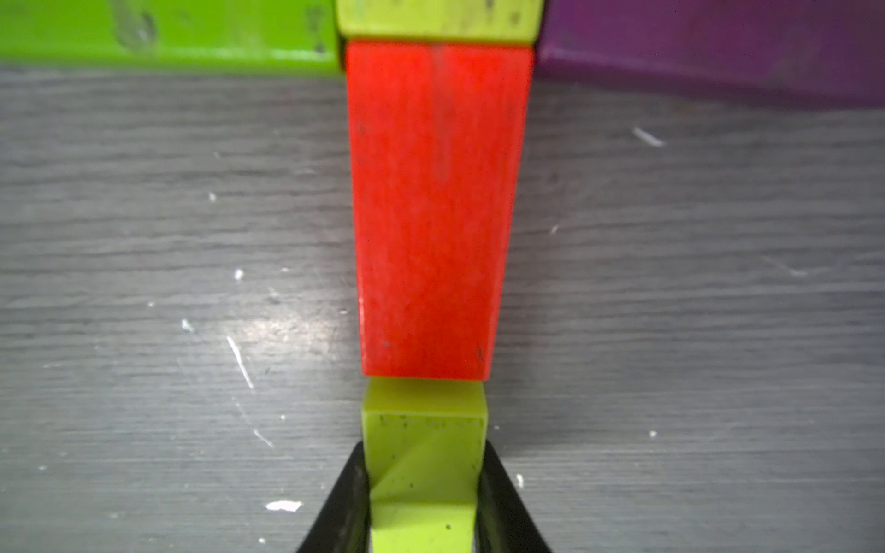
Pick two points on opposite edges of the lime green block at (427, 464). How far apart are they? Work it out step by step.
Actual size: about 2.8 cm
Edges: (366, 464), (481, 464)
Size in pixels = 481 - 366 = 115 px
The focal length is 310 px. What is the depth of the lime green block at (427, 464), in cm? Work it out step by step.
Distance = focal length * actual size / size in pixels = 310 * 2.8 / 115 = 7.5 cm
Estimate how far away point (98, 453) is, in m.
0.096
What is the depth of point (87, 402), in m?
0.088
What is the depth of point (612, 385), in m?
0.083
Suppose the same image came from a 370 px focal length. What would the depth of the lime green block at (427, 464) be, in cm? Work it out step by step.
Distance = focal length * actual size / size in pixels = 370 * 2.8 / 115 = 9.0 cm
